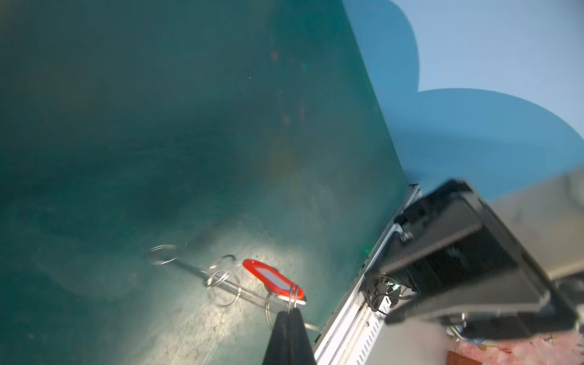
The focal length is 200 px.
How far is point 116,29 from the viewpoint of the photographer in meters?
0.224

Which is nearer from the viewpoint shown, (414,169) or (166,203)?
(166,203)

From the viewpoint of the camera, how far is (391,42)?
50.3 cm

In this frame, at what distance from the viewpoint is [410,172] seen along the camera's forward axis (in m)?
0.623

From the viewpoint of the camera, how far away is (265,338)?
0.298 meters

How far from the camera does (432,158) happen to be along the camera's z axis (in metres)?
0.573

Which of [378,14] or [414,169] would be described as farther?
[414,169]

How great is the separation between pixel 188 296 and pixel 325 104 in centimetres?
39.5

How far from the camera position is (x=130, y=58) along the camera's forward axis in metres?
0.229

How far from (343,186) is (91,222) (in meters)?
0.394

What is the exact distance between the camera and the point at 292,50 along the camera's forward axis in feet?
1.249

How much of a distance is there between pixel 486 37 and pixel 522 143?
0.227 m

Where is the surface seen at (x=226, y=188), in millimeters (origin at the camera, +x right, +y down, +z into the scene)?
(-84, -18, 282)

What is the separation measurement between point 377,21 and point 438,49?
0.505 ft

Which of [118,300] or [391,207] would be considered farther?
[391,207]

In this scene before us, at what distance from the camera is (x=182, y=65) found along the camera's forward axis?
261mm

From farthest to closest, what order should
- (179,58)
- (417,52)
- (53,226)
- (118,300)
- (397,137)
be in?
1. (397,137)
2. (417,52)
3. (179,58)
4. (118,300)
5. (53,226)

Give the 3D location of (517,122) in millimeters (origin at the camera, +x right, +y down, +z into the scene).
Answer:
(498, -164, 443)

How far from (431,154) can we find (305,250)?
0.473m

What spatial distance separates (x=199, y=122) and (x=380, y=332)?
0.529 meters

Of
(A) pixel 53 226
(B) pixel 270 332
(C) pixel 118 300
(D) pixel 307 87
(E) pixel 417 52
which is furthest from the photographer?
(E) pixel 417 52

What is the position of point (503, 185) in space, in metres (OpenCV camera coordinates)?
(0.541, -0.042, 0.511)

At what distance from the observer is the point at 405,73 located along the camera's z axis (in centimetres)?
51.7
